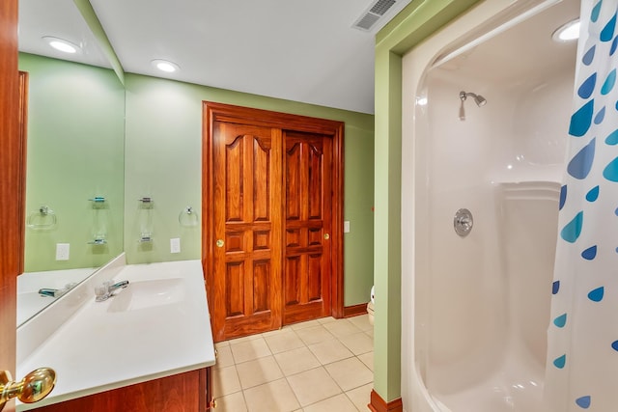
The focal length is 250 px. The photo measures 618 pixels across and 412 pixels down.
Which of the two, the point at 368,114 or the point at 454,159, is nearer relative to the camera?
the point at 454,159

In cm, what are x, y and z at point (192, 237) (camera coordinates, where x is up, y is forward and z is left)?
(-28, 220, 102)

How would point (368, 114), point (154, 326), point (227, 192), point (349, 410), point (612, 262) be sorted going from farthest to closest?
point (368, 114)
point (227, 192)
point (349, 410)
point (154, 326)
point (612, 262)

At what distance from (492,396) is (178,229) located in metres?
2.54

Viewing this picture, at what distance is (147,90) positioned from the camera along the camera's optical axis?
207 cm

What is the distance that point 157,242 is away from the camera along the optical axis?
2.09m

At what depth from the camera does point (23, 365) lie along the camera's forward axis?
32.2 inches

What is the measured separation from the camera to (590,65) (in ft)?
2.47

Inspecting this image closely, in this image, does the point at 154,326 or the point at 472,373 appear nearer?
the point at 154,326

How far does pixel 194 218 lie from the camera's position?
7.25ft

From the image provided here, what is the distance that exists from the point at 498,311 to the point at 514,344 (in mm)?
242

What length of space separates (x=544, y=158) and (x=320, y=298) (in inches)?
90.7

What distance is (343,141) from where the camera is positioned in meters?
2.81

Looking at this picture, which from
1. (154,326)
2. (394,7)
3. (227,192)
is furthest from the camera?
(227,192)

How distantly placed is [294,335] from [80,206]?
202 cm

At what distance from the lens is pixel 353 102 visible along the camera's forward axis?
262 centimetres

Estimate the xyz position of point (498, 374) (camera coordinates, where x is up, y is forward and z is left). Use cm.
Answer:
(-112, 165, -125)

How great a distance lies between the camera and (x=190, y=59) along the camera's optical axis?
6.01 ft

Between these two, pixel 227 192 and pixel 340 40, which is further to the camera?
pixel 227 192

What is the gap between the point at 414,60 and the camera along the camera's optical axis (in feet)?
4.75

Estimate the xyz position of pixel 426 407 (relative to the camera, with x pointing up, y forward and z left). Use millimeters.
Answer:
(-1062, 1317, -618)

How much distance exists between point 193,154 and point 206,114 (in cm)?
38

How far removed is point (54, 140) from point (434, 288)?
2071 millimetres
